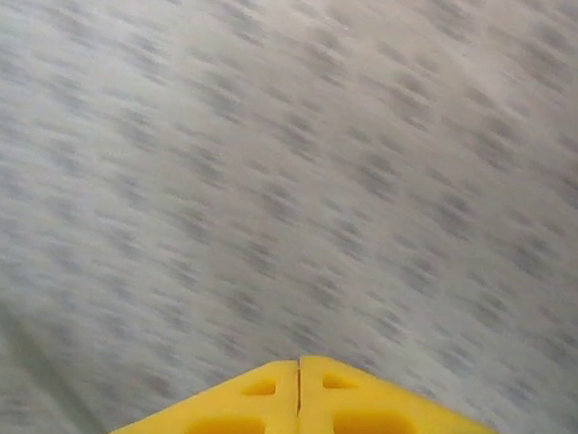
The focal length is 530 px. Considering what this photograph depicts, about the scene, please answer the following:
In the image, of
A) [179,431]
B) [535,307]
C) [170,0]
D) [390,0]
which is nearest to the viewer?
[179,431]

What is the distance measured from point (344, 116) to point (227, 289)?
0.952ft

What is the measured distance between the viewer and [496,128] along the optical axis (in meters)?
0.46

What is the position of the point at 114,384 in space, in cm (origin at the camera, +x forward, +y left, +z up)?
(87.9, 28.6, -27.6)

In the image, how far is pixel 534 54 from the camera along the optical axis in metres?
0.42

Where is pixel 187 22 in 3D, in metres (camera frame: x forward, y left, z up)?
(0.492, 0.097, 0.187)

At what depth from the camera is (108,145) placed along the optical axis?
604 mm

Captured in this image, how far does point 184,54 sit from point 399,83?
212 millimetres

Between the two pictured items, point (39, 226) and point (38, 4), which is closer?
point (38, 4)

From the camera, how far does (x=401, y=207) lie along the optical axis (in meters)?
0.54

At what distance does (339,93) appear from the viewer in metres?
0.49

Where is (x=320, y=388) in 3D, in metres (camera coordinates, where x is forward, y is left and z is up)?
(0.081, -0.005, -0.026)

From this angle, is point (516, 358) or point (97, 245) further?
point (97, 245)

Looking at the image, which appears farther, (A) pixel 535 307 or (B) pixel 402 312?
(B) pixel 402 312

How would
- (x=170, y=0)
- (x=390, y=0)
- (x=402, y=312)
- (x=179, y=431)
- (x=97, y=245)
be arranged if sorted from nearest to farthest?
1. (x=179, y=431)
2. (x=390, y=0)
3. (x=170, y=0)
4. (x=402, y=312)
5. (x=97, y=245)

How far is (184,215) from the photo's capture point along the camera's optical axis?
2.057ft

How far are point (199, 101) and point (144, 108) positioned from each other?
0.07 metres

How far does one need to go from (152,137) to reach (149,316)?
29.0 centimetres

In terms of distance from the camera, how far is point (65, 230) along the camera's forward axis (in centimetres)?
70.5

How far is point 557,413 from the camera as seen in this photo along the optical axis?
0.63 metres

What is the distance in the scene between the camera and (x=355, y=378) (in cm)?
8.3

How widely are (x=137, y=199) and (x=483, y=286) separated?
0.41 m

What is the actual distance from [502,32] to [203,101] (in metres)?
0.29
